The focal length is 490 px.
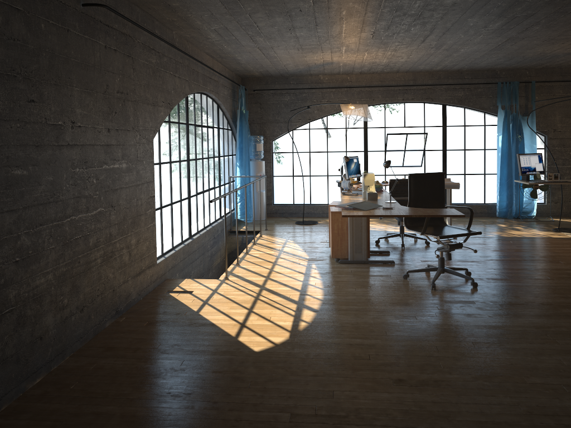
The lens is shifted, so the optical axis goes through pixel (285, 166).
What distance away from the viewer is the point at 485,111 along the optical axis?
8.42 meters

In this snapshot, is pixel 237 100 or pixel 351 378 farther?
pixel 237 100

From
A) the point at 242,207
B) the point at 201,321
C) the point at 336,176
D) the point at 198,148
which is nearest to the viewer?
the point at 201,321

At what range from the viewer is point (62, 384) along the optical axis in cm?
274

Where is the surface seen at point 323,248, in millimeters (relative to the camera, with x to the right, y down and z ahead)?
(473, 1031, 6182)

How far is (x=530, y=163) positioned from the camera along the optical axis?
274 inches

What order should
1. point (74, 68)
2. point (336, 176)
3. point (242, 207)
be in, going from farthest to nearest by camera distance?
point (336, 176)
point (242, 207)
point (74, 68)

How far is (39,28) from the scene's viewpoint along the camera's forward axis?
283 cm

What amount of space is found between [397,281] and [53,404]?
311cm

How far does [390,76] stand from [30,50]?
672cm

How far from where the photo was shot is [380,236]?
6.89 meters

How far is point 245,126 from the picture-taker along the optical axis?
26.3ft

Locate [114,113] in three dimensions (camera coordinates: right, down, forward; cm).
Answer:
(-131, -40, 378)

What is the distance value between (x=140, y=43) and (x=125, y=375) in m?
2.73

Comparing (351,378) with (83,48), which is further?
(83,48)

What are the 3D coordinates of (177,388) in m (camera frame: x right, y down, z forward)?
(-0.59, 1.21, 2.67)

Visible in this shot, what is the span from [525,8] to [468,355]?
10.4 ft

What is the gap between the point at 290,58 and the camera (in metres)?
6.93

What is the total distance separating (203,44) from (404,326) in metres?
3.95

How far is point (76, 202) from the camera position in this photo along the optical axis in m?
3.21

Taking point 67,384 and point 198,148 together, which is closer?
point 67,384

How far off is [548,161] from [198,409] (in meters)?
7.77

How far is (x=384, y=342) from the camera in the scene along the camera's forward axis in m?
3.24
